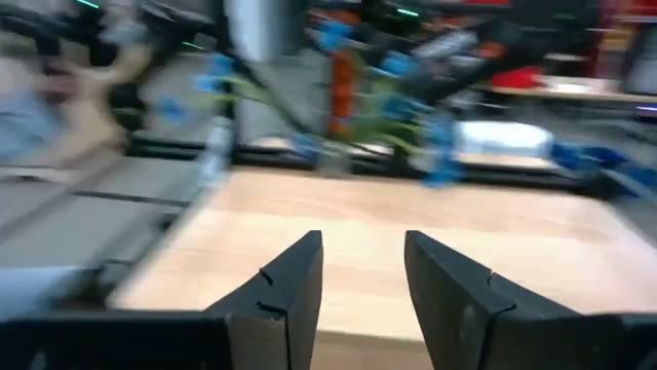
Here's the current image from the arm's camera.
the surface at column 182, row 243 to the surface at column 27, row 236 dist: 2.094 m
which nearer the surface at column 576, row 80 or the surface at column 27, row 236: The surface at column 27, row 236
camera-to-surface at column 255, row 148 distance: 0.756 m
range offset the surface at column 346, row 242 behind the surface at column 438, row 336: 0.192 m
